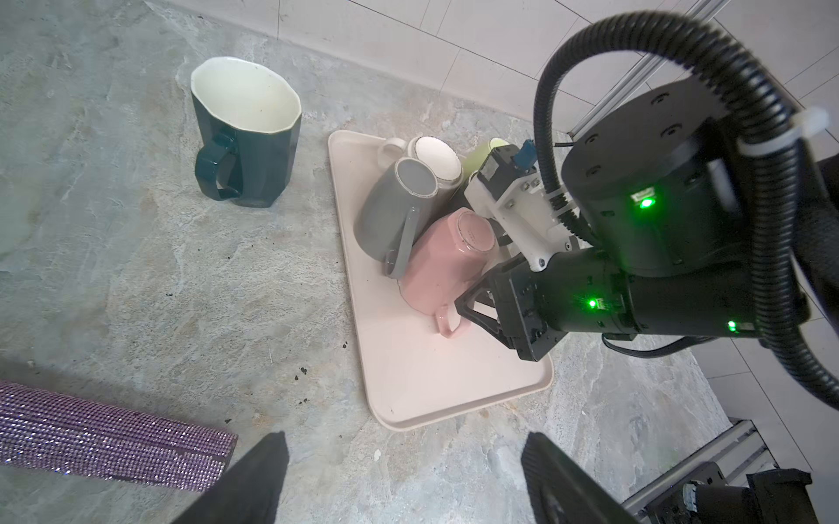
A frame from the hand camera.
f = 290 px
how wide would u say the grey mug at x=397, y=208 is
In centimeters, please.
About 7.2 cm

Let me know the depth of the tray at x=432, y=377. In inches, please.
About 13.1 in

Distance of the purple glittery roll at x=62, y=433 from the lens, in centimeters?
About 17.5 cm

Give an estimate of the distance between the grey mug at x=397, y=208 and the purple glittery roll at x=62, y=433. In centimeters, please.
About 28.4 cm

